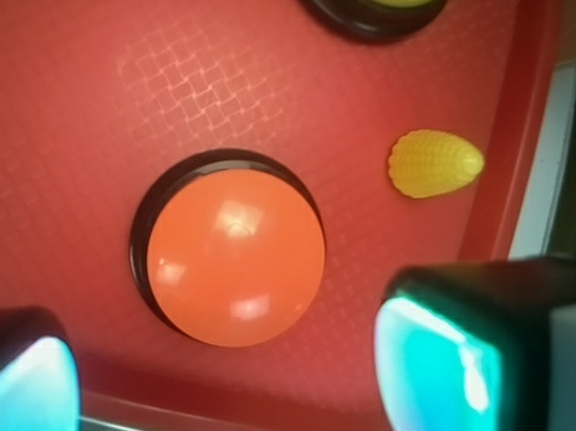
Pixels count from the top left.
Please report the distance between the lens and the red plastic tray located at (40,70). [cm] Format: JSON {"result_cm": 17.8}
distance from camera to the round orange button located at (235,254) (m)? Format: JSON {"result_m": 0.153}
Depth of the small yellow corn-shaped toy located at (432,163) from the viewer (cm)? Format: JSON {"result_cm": 17.6}
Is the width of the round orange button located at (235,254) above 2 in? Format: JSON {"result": true}
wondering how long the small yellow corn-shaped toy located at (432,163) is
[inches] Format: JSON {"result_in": 1.7}
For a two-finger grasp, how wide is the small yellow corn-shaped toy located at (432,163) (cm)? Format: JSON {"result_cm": 2.8}
